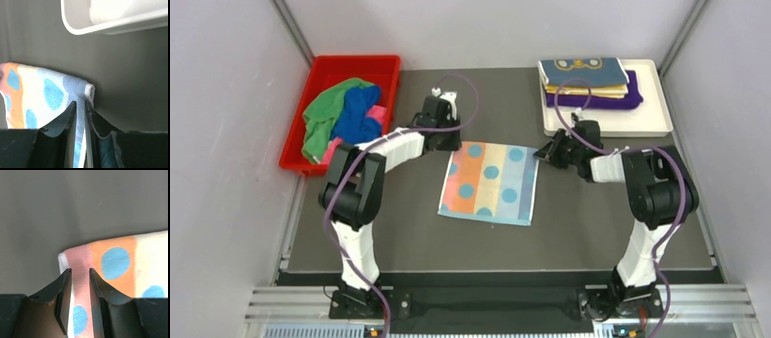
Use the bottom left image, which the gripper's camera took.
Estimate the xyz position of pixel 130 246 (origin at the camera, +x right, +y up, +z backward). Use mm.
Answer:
(60, 10, -179)

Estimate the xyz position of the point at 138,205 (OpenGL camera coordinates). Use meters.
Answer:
(0.071, 0.063, -0.179)

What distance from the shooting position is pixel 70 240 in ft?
0.544

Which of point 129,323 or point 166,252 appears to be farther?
point 166,252

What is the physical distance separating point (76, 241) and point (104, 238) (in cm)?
3.6

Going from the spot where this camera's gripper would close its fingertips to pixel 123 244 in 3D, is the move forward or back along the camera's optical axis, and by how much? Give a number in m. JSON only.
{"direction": "forward", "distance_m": 0.027}

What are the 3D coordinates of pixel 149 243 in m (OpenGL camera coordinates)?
(0.090, 0.015, -0.189)

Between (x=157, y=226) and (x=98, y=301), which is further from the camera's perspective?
(x=157, y=226)

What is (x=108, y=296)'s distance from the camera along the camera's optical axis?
0.074 m

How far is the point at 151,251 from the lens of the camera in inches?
7.62

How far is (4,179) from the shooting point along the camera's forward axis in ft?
0.458

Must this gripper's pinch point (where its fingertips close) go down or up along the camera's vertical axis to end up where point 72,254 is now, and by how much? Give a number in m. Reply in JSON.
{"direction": "up", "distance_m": 0.019}

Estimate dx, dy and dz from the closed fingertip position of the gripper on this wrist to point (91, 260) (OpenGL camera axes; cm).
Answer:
(1.4, 1.2, -1.9)

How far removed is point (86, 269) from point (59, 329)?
0.094 metres

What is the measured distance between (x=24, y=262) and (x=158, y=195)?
0.631 feet

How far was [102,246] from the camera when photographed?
0.556 ft

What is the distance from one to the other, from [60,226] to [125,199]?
88mm

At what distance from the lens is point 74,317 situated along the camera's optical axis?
17.8 cm

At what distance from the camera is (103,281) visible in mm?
104

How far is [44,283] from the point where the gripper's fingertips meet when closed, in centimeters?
5.0

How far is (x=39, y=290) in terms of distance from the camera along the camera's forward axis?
0.546 feet

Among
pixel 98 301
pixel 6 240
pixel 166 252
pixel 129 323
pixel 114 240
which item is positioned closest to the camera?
pixel 129 323

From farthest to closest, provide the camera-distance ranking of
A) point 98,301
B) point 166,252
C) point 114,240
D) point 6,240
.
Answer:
point 166,252
point 114,240
point 6,240
point 98,301

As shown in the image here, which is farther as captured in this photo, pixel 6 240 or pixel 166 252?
pixel 166 252

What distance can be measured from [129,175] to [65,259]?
131 millimetres

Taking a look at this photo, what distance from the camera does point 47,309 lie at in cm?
4.9

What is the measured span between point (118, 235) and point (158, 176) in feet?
0.303
